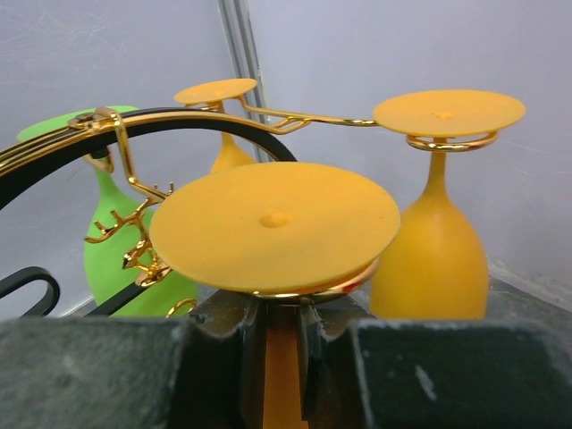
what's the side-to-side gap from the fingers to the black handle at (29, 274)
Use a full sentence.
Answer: I need to move sideways to line up with the black handle at (29, 274), and the move is 11.5 cm left.
